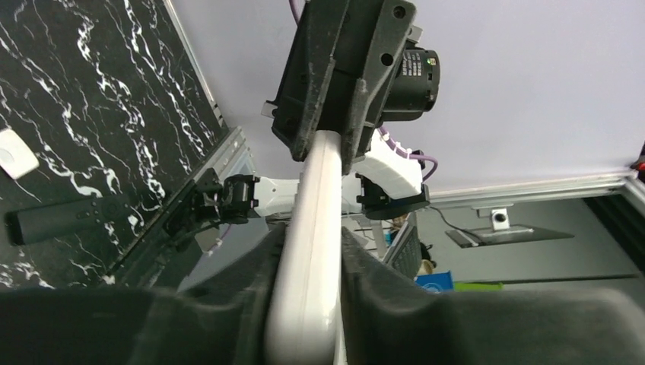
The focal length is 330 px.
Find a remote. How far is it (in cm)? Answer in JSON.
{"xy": [52, 220], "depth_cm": 38.6}
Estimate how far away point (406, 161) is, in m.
0.490
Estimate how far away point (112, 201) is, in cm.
47.4
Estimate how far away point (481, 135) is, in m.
0.776
